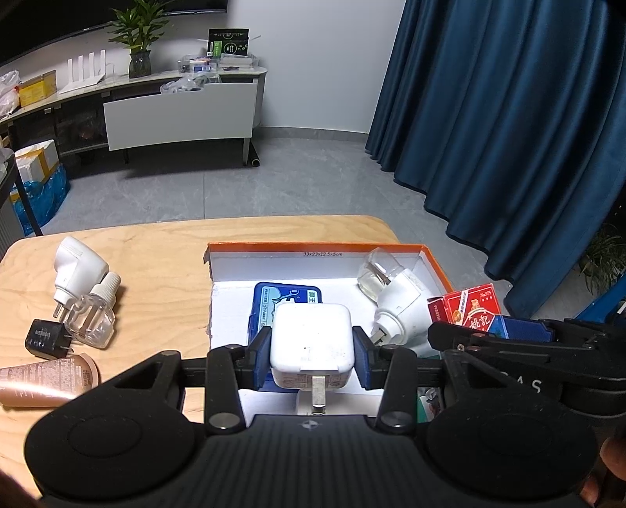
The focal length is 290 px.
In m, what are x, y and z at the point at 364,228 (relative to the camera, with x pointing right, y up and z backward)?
(0.073, 0.055, -0.404)

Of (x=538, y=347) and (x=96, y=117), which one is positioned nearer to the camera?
(x=538, y=347)

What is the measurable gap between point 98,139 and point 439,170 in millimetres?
1532

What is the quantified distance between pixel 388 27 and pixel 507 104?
35.00 inches

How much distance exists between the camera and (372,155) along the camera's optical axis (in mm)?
1576

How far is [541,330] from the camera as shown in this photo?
0.507 ft

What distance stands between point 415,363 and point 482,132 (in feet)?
3.90

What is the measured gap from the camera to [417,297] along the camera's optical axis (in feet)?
0.81

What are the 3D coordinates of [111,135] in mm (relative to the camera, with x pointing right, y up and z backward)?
(-776, 511, -848)

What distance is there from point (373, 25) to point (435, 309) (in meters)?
1.66

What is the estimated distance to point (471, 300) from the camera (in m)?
0.18

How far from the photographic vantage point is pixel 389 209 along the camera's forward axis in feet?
4.02

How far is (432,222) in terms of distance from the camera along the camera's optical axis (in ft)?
3.97

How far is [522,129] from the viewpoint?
74.7 cm

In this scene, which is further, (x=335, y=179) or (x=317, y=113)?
(x=317, y=113)

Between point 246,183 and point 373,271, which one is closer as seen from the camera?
point 373,271

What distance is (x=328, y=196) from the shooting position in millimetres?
1211
